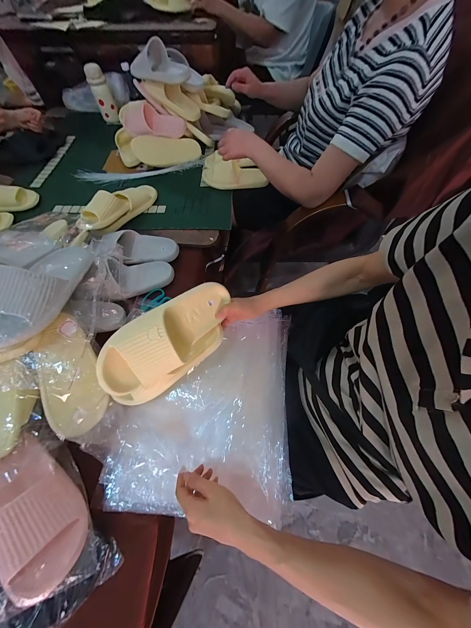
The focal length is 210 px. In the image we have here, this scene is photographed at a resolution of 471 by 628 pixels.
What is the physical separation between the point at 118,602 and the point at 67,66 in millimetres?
2065

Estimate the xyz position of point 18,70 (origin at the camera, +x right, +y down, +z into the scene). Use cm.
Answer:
(-133.3, -149.1, 131.1)

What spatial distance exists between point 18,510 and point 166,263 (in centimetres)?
56.8

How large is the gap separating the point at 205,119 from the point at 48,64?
0.887m

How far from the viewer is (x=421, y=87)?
481 millimetres

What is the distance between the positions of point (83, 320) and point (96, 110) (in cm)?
136.0

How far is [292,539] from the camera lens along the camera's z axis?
289mm

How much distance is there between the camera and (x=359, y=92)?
0.504 metres

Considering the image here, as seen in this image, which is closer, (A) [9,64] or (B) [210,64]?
(B) [210,64]

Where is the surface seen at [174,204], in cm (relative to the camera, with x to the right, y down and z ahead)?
(-22.6, -40.6, 79.4)

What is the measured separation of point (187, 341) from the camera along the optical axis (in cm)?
40.7

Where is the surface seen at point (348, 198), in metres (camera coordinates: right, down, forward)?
(0.330, -0.338, 0.624)

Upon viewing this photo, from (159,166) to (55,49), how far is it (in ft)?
2.955

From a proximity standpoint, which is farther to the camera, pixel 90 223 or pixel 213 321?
pixel 90 223

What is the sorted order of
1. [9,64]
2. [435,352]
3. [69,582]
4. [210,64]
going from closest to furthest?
[435,352]
[69,582]
[210,64]
[9,64]

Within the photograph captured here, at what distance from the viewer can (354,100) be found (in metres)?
0.515

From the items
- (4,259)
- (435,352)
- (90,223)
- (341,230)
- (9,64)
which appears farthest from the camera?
(9,64)

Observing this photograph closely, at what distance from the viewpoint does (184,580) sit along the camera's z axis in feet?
1.757

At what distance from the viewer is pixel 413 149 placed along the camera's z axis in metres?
0.573

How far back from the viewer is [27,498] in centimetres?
32.1

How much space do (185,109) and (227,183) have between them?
0.363m

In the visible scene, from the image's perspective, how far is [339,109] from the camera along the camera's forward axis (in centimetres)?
55.3

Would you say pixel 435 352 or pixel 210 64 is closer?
pixel 435 352
